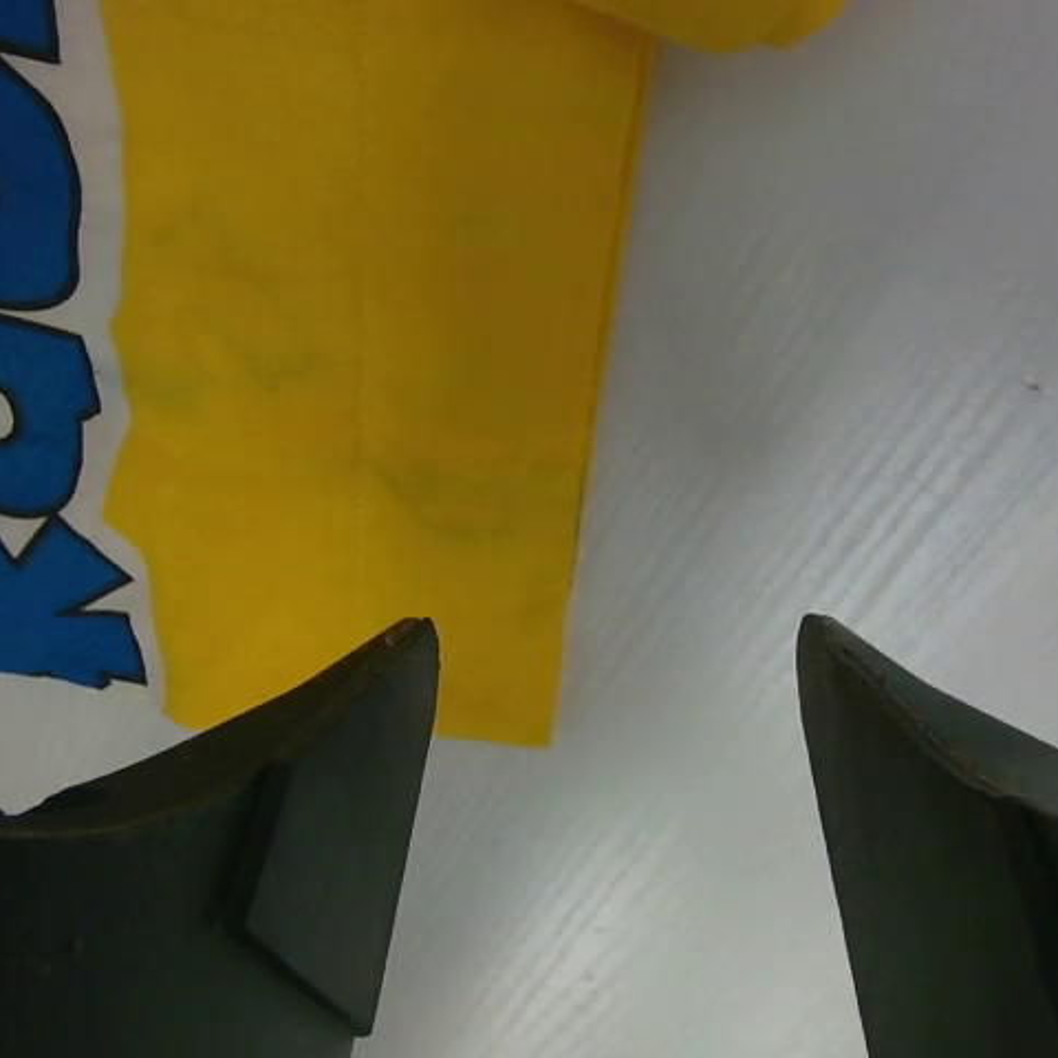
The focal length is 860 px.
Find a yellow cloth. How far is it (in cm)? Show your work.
Pixel: (380, 188)
Edge pixels: (124, 372), (598, 372)
Span in pixels = 598 − 124 = 474 px
Real span ≈ 9.3 cm
Depth = focal length × real span ÷ span in pixels = 860 × 9.3 ÷ 474 = 16.9 cm
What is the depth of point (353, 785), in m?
0.105
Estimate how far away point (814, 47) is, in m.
0.144
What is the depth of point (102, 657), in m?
0.201
